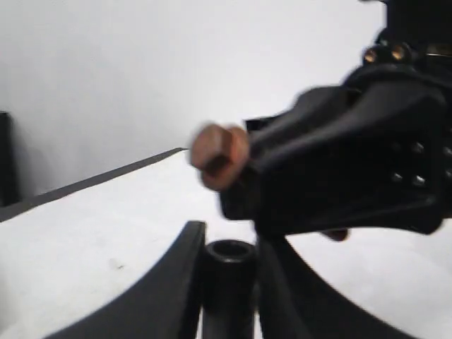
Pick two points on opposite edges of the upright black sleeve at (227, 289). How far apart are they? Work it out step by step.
True size ≈ 1.6 cm
Edge pixels: (203, 289), (256, 289)
Size in pixels = 256 − 203 = 53 px
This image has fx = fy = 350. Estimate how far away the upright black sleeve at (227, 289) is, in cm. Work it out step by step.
Distance from the camera = focal length × true size ÷ size in pixels = 350 × 1.6 ÷ 53 = 10.6 cm
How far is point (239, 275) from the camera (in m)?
0.100
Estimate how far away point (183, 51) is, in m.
0.775
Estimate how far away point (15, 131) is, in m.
0.853
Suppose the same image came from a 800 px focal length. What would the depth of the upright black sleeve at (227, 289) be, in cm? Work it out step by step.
Distance from the camera = focal length × true size ÷ size in pixels = 800 × 1.6 ÷ 53 = 24.2 cm
